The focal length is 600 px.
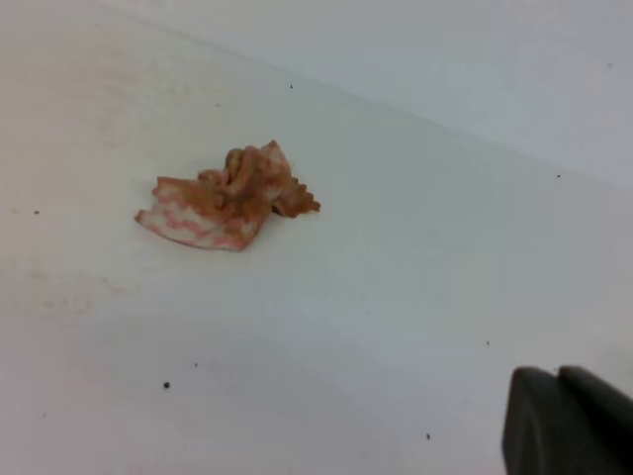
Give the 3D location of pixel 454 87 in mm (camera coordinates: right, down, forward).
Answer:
(148, -166, 600)

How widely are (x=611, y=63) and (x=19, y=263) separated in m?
0.523

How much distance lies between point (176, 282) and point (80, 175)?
4.45 inches

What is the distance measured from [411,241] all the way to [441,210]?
62mm

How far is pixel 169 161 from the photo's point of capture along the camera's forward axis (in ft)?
1.479

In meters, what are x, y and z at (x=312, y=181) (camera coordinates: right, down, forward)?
(0.005, -0.059, 0.485)

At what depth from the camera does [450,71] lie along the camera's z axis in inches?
23.28

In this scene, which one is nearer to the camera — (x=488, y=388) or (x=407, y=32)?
(x=488, y=388)

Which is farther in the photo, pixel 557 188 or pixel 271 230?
pixel 557 188

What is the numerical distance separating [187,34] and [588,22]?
0.381 m

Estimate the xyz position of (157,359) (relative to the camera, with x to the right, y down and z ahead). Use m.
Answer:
(-0.078, 0.055, 0.318)

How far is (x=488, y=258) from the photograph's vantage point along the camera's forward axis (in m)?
0.465

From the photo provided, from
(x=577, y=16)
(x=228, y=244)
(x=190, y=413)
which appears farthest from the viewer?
(x=577, y=16)

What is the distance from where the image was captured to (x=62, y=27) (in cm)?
55.2

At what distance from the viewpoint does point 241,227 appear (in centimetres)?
38.9

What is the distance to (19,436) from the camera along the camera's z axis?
26.9 centimetres

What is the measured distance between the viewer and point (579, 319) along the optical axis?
1.428ft

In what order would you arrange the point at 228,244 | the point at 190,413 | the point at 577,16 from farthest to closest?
the point at 577,16
the point at 228,244
the point at 190,413

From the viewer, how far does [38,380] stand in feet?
0.956

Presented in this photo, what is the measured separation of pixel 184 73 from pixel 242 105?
0.063 metres

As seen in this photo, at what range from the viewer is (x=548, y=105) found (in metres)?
0.591

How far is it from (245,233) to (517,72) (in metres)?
0.345

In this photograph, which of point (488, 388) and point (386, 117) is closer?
point (488, 388)
